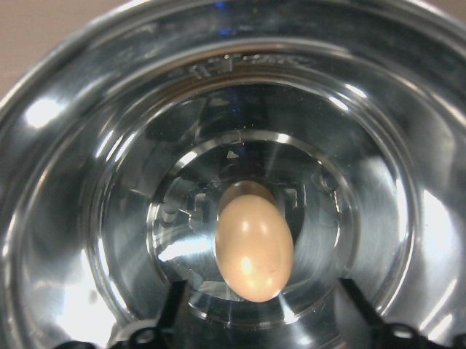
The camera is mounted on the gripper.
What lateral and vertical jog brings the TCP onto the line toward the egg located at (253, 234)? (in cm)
left 0.4, up 3.1

